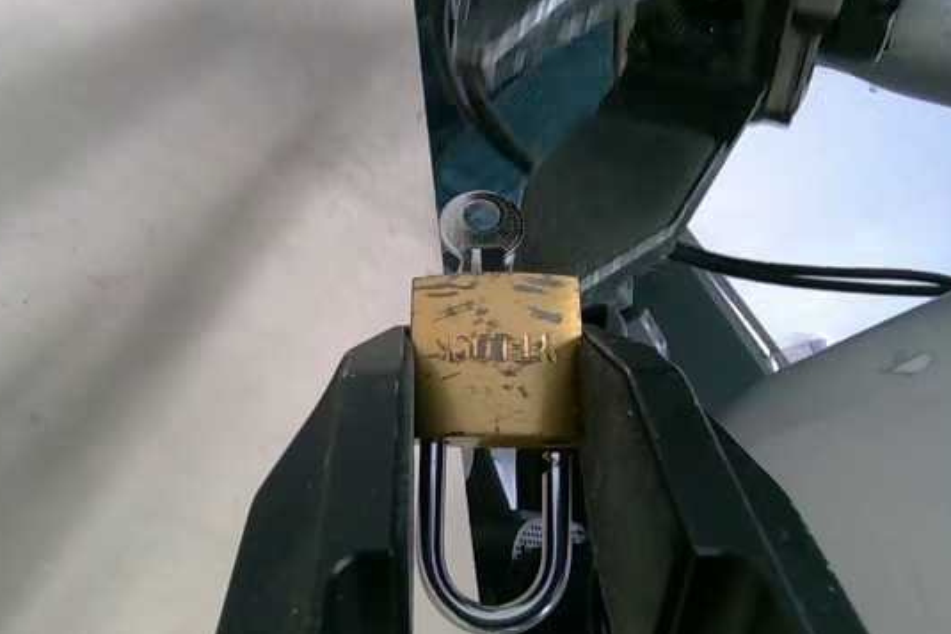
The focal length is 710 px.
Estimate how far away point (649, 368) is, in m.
0.085
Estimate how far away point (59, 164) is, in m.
0.183
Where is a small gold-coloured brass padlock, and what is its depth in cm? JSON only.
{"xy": [496, 338], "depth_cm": 9.7}
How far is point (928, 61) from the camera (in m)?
0.248
